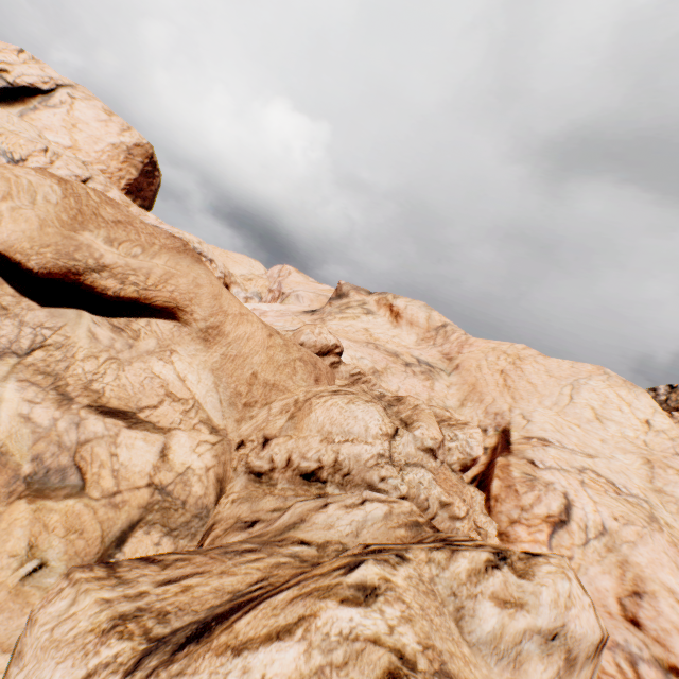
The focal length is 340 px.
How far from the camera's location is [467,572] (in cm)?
419

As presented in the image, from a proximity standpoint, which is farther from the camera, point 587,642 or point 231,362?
point 231,362

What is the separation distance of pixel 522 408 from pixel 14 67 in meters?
93.2

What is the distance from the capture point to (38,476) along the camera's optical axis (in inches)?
287

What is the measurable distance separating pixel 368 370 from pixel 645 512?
44.9ft

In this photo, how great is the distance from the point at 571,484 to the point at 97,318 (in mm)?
18243

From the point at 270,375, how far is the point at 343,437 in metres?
4.21

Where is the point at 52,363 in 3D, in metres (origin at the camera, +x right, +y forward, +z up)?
(-7.79, 9.21, -0.65)

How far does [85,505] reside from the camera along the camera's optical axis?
7496mm

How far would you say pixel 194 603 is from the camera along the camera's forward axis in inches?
180

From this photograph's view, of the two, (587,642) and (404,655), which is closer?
(404,655)

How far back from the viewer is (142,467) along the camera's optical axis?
8.38m

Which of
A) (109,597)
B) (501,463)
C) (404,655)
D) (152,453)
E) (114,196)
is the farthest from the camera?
(114,196)

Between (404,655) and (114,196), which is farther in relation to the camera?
(114,196)

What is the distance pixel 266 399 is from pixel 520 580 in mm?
9742

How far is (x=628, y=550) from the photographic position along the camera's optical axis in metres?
11.5

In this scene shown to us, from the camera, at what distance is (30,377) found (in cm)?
857

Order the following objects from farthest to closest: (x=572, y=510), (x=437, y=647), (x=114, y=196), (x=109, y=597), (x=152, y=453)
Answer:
(x=114, y=196), (x=572, y=510), (x=152, y=453), (x=109, y=597), (x=437, y=647)

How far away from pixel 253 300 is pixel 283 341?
4442 centimetres

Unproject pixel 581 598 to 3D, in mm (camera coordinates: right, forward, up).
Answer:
(3180, 4453, -3402)

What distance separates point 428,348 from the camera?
30156 millimetres

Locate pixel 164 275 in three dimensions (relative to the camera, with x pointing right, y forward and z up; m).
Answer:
(-5.82, 11.32, 2.14)

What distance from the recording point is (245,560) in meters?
5.65
